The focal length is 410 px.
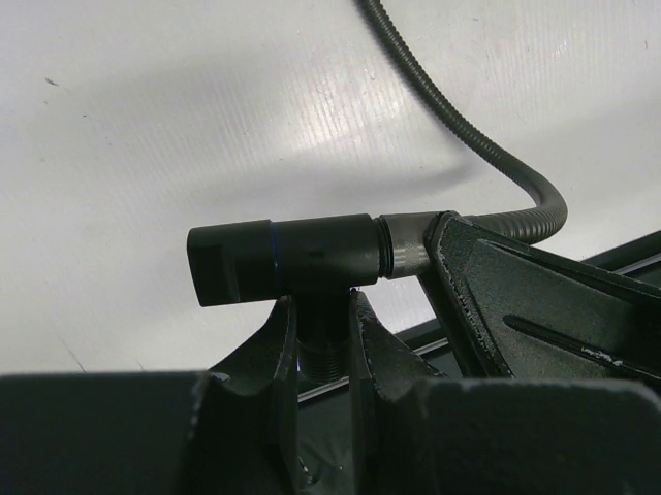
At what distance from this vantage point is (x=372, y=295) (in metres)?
0.346

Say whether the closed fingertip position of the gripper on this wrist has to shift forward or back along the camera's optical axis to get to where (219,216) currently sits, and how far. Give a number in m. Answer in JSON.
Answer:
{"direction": "forward", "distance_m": 0.152}

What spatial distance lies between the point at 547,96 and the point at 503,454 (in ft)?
1.162

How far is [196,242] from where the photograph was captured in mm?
118

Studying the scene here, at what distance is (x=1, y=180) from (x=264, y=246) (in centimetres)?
25.6

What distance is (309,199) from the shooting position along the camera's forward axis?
12.15 inches

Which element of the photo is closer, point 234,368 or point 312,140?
point 234,368

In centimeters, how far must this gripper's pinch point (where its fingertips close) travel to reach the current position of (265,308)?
19.4

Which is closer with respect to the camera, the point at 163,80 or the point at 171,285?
the point at 163,80

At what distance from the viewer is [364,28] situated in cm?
27.6

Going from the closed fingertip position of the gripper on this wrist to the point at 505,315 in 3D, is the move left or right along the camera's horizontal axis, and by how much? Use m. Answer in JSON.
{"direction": "right", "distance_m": 0.054}

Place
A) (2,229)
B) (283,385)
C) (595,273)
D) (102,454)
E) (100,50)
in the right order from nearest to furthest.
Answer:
(102,454) < (283,385) < (595,273) < (100,50) < (2,229)

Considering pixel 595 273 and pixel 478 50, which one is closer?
pixel 595 273

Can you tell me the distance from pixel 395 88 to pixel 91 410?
0.985 feet

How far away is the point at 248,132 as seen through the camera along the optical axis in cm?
28.5

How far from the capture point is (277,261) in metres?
0.119

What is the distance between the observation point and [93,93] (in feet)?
0.857

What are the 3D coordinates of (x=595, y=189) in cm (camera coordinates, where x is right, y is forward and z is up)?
(22.9, 35.1, 5.7)

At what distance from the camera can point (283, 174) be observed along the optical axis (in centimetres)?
29.9

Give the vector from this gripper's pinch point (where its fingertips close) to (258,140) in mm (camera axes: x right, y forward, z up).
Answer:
(-52, 139, 98)

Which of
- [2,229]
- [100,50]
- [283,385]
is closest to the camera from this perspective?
[283,385]

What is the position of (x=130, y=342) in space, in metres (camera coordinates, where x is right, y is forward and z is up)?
(-0.162, 0.322, -0.071)

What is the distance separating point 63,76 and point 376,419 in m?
0.304

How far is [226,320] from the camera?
1.084 ft

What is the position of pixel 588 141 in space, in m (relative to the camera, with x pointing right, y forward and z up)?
(0.213, 0.335, 0.094)

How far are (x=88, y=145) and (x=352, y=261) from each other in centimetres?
23.8
